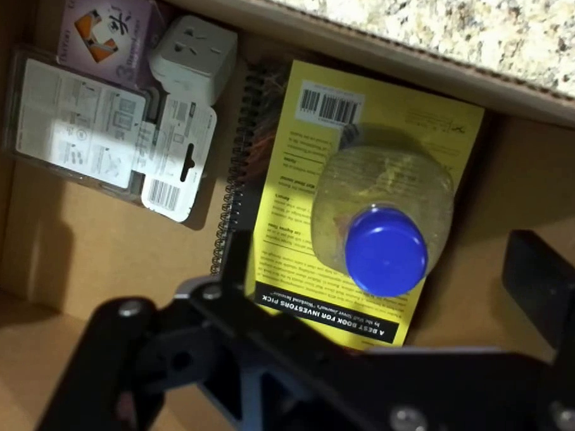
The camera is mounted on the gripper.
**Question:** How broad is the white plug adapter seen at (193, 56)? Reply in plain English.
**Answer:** Around 55 mm across.

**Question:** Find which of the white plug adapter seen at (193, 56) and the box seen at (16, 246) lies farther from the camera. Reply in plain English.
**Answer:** It would be the box.

